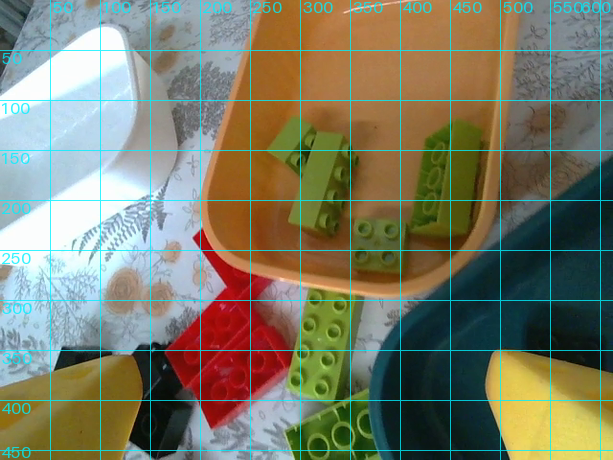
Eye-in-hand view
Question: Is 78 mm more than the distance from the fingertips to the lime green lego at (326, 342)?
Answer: no

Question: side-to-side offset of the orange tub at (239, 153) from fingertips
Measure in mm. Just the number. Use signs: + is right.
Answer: -46

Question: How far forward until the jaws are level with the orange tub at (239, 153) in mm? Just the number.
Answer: 177

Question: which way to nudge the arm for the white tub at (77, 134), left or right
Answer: left

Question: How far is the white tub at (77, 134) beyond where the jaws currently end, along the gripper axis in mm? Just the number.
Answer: 340

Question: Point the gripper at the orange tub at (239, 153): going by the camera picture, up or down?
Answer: up

